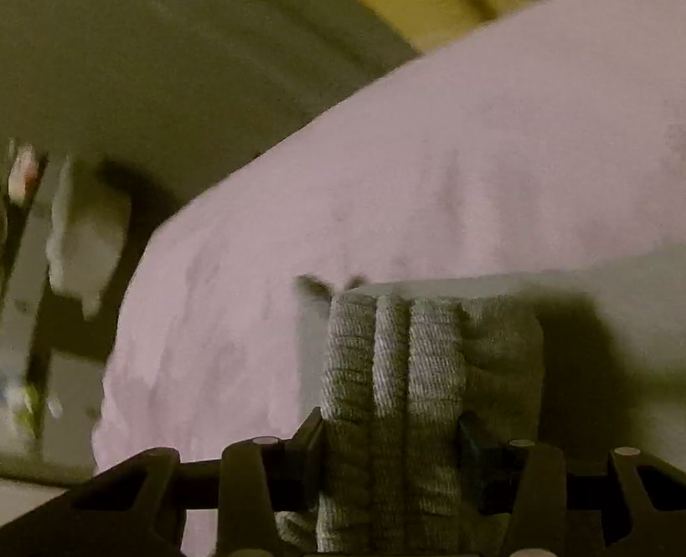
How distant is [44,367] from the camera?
63.95 inches

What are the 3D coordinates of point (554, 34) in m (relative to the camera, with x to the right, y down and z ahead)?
(0.207, -0.249, 0.397)

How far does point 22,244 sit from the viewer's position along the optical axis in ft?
5.234

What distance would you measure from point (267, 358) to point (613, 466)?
19.01 inches

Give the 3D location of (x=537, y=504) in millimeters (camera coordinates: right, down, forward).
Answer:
(30, 35, 63)

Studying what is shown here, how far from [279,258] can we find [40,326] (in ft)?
5.042

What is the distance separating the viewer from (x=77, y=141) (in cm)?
157.5

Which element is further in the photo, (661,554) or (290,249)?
(290,249)

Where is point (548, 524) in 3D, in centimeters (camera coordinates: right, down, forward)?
(2.9, 3.6, 5.7)

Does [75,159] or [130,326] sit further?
[75,159]

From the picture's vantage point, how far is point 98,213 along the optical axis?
159.8 centimetres

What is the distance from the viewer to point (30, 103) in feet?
4.529

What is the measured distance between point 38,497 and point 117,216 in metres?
1.436

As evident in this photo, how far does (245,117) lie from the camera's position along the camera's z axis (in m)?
1.425

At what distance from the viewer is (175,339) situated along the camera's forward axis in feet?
2.370

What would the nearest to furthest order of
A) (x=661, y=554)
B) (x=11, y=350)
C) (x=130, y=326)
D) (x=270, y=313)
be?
(x=661, y=554) < (x=270, y=313) < (x=130, y=326) < (x=11, y=350)

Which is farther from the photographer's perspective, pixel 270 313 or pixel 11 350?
pixel 11 350

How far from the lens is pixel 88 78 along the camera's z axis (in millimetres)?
1287

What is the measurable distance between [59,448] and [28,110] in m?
1.382

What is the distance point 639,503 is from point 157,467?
0.275 ft

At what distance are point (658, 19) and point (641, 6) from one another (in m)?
0.028

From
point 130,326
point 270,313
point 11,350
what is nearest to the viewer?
point 270,313

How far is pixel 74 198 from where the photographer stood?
1.531 metres
